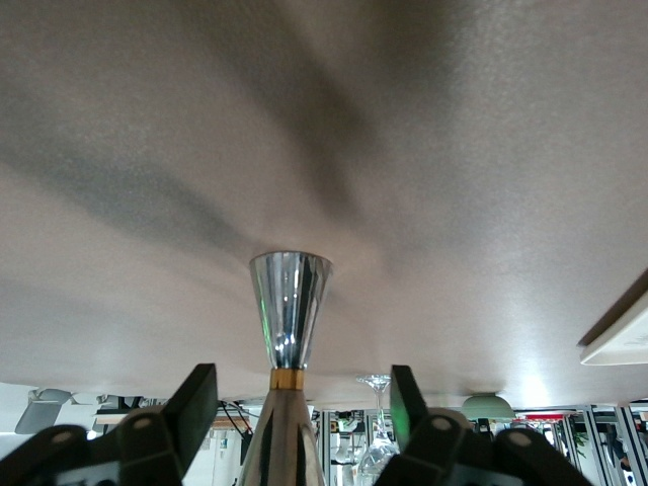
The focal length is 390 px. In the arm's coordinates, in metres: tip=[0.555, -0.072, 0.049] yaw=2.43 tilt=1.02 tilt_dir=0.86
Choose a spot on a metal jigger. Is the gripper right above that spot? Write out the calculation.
Metal jigger: at (289, 278)
Spot straight below the gripper: (302, 394)
Gap right in the picture ≈ -0.004 m
Gap up in the picture ≈ 0.019 m
Picture right, in the arm's axes = (cos(yaw), sin(yaw)) = (cos(2.43), sin(2.43)) = (-0.757, 0.653)
Picture up, in the arm's axes = (-sin(yaw), cos(yaw)) = (-0.653, -0.757)
Move = gap right × picture right + gap up × picture up = -0.004 × (-0.757, 0.653) + 0.019 × (-0.653, -0.757) = (-0.009, -0.017) m
New position = tip + move = (0.555, -0.072) + (-0.009, -0.017) = (0.546, -0.089) m
Length of the move = √((-0.009)² + (-0.017)²) = 0.019 m
Lined up (within 0.02 m)? 0.019 < 0.02, so yes
